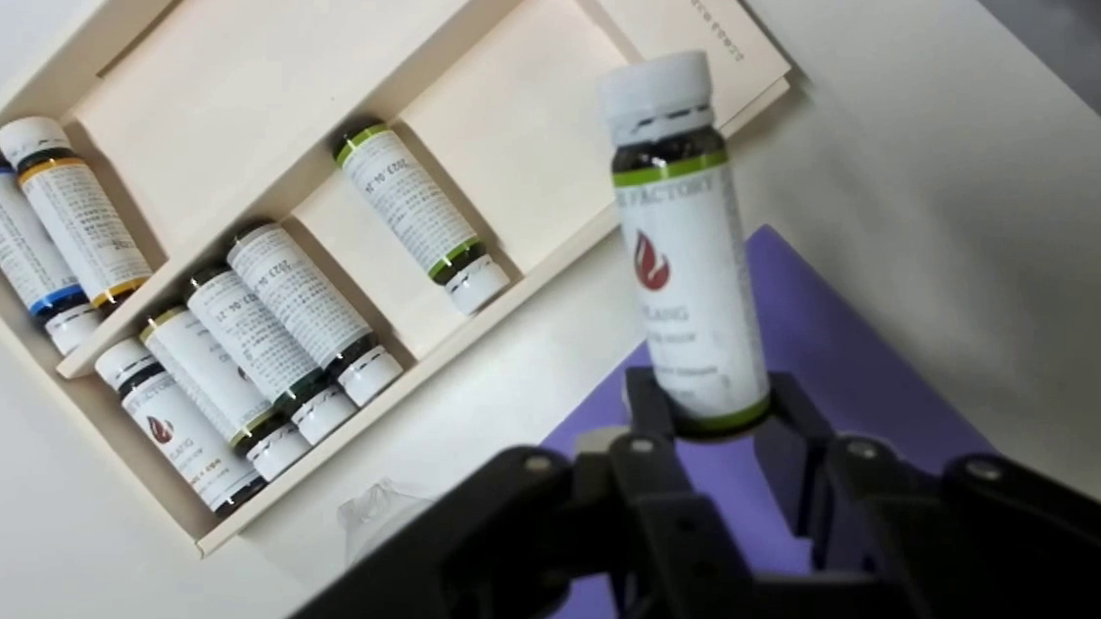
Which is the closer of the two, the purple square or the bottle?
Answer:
The bottle
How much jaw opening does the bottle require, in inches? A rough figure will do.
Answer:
1in
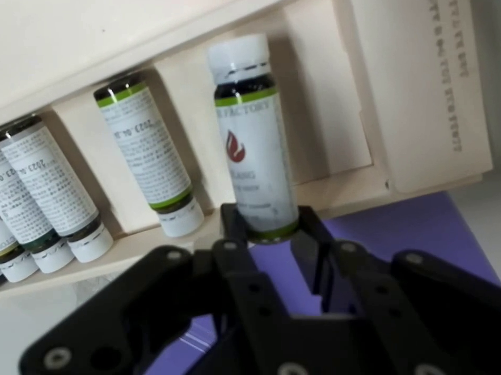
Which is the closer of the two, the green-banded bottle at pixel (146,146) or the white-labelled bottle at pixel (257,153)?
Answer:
The white-labelled bottle
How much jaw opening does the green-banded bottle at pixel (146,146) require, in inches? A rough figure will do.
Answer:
1in
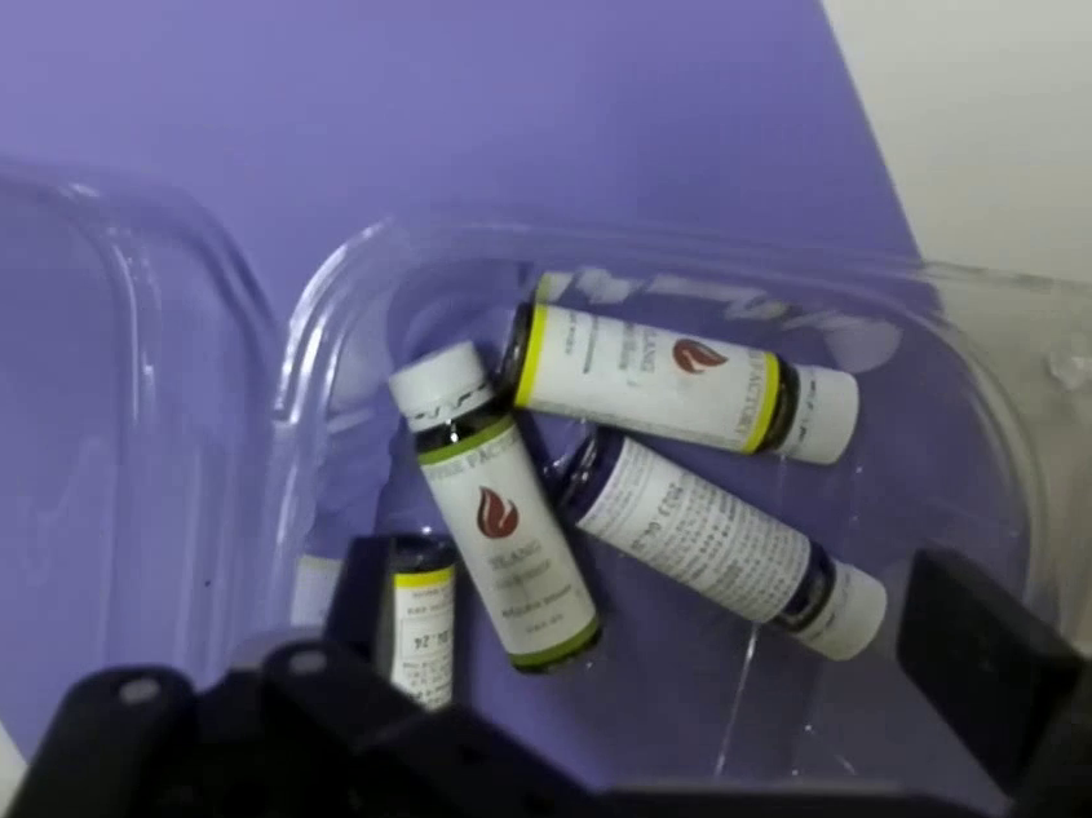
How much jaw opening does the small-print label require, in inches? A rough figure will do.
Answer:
1in
